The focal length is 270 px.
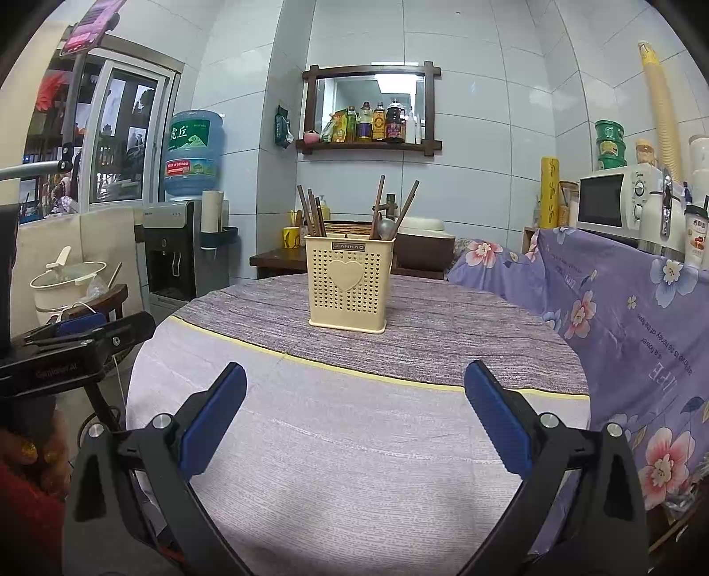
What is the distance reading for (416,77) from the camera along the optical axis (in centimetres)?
114.8

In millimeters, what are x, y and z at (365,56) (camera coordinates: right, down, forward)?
(61, -1326, 1152)

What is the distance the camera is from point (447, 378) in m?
0.320

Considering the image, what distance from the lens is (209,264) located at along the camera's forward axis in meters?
1.051

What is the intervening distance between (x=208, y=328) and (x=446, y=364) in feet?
1.286

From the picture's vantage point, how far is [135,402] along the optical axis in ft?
0.710

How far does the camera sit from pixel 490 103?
3.592 ft

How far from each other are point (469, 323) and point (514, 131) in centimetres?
126.9

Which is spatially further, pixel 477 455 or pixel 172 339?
pixel 172 339

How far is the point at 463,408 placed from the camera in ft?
0.850

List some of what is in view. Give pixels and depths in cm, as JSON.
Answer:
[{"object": "metal spoon", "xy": [387, 227], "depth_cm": 44.8}, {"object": "cream perforated utensil holder", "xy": [348, 283], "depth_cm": 43.2}]

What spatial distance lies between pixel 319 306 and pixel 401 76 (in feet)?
4.659

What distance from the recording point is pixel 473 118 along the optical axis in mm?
1143

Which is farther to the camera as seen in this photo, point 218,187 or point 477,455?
point 218,187

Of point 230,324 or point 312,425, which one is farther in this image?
point 230,324

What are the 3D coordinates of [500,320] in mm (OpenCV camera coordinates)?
(299, 70, 501)

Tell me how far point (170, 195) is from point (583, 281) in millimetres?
1620

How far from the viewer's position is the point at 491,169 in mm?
1202
